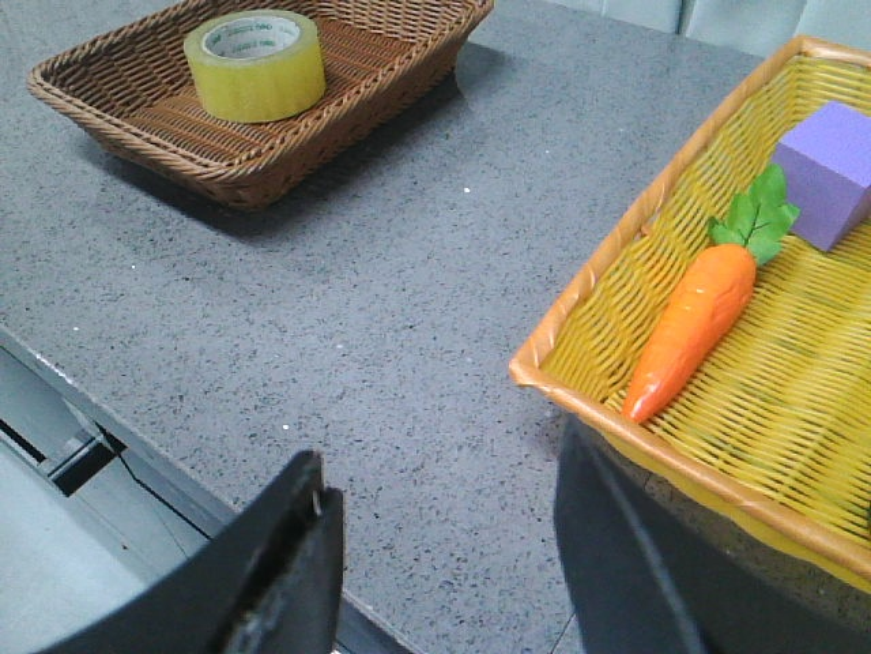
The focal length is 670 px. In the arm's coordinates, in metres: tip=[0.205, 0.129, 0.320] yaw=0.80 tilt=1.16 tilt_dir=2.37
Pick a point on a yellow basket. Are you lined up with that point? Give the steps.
Yellow basket: at (599, 348)
Where the gripper would land if it went straight down: below the image
Error right in the image ≈ 0.083 m
Error up in the image ≈ 0.182 m
Image right, in the arm's axes = (cos(yaw), sin(yaw)) = (cos(0.80), sin(0.80)) = (0.697, 0.717)
Image up, in the arm's axes = (-sin(yaw), cos(yaw)) = (-0.717, 0.697)
Move = error right * image right + error up * image up = 0.083 * (0.697, 0.717) + 0.182 * (-0.717, 0.697) = (-0.073, 0.186) m
New position = tip + move = (0.205, 0.129) + (-0.073, 0.186) = (0.132, 0.315) m
Length of the move = sqrt((-0.073)^2 + 0.186^2) = 0.200 m
Lined up (within 0.02 m)? 0.200 >= 0.02, so no
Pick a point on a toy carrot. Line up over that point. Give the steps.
Toy carrot: at (694, 320)
Where the gripper would land if it went straight down: below the image
Error right in the image ≈ 0.137 m
Error up in the image ≈ 0.200 m
Image right, in the arm's axes = (cos(yaw), sin(yaw)) = (cos(0.80), sin(0.80)) = (0.697, 0.717)
Image up, in the arm's axes = (-sin(yaw), cos(yaw)) = (-0.717, 0.697)
Move = error right * image right + error up * image up = 0.137 * (0.697, 0.717) + 0.200 * (-0.717, 0.697) = (-0.048, 0.238) m
New position = tip + move = (0.205, 0.129) + (-0.048, 0.238) = (0.157, 0.367) m
Length of the move = sqrt((-0.048)^2 + 0.238^2) = 0.243 m
Lined up already (within 0.02 m)? 0.243 >= 0.02, so no
